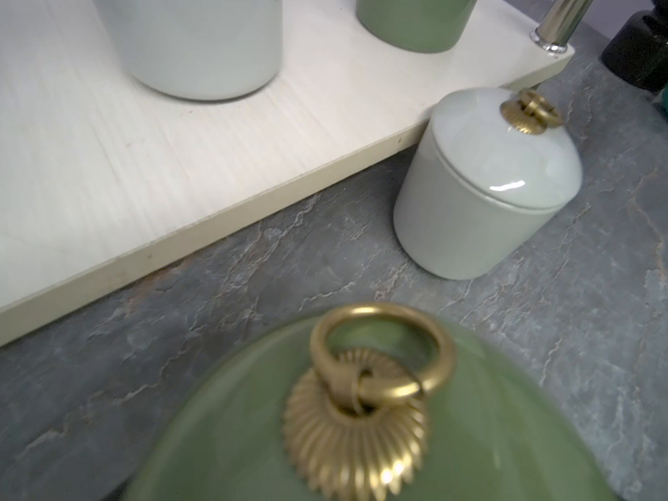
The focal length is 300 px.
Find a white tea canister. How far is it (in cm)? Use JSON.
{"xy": [495, 174], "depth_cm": 12.4}
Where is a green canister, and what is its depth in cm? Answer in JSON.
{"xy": [414, 1], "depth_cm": 17.6}
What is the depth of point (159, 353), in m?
0.140
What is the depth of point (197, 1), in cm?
10.5
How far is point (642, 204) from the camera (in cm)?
26.5
